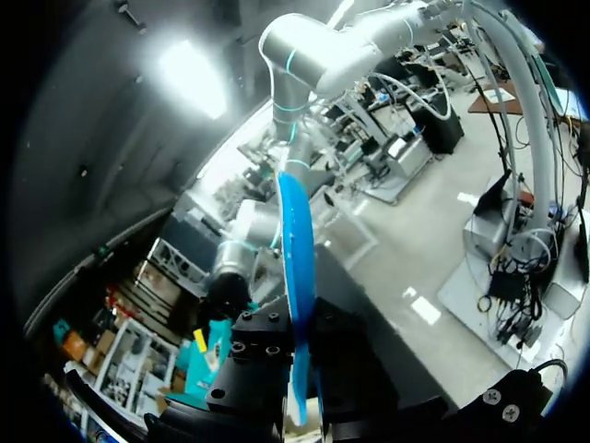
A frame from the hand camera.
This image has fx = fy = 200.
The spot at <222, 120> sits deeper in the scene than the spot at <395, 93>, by 255 cm.
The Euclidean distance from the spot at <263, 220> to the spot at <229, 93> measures 438 cm.
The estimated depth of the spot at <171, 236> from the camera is 170 cm.
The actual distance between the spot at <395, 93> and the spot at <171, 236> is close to 276 cm.
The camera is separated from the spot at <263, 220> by 41 cm.
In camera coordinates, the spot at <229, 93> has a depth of 334 cm.
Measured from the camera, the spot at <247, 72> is 298 cm away.
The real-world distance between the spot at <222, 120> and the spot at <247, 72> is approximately 146 cm.
